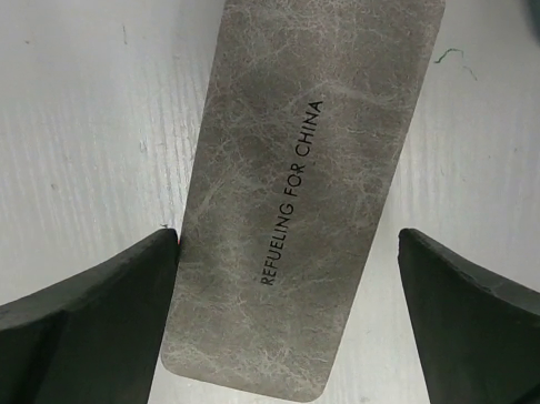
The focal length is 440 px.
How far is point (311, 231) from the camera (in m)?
0.147
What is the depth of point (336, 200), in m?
0.144
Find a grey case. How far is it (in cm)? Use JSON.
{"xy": [329, 30], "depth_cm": 13.0}
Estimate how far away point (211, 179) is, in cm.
14.4
